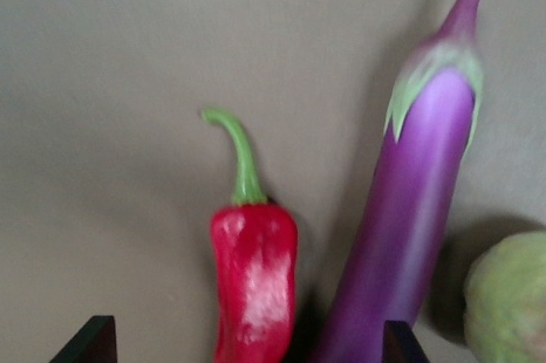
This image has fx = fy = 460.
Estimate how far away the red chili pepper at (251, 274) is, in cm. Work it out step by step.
Real size: about 3.5 cm
Opposite edges: (218, 275), (293, 273)
Apparent size = sqrt((293 - 218)^2 + (275 - 273)^2) = 75 px
Depth = focal length * real size / apparent size = 460 * 3.5 / 75 = 21.5 cm
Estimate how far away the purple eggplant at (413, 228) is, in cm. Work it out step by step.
Real size: about 3.6 cm
Opposite edges: (364, 210), (442, 239)
Apparent size = sqrt((442 - 364)^2 + (239 - 210)^2) = 83 px
Depth = focal length * real size / apparent size = 460 * 3.6 / 83 = 20.0 cm
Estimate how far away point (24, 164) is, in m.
0.236
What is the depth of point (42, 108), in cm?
22.9
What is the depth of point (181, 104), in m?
0.227
